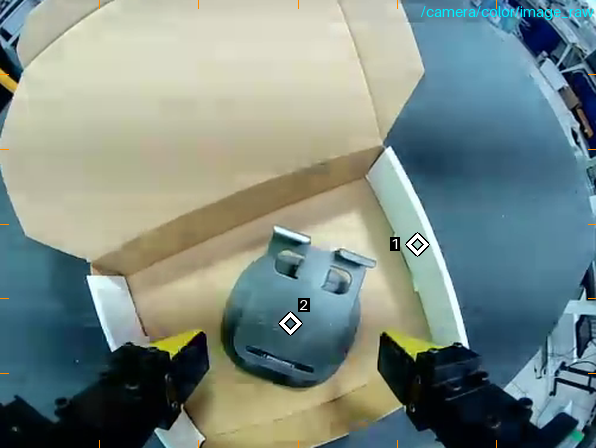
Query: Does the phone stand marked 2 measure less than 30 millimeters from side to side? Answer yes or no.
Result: No.
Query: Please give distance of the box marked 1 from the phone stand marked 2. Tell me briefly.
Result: Roughly 85 millimeters in a straight line.
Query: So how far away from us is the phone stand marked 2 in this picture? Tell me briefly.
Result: Roughly 132 millimeters from the viewpoint.
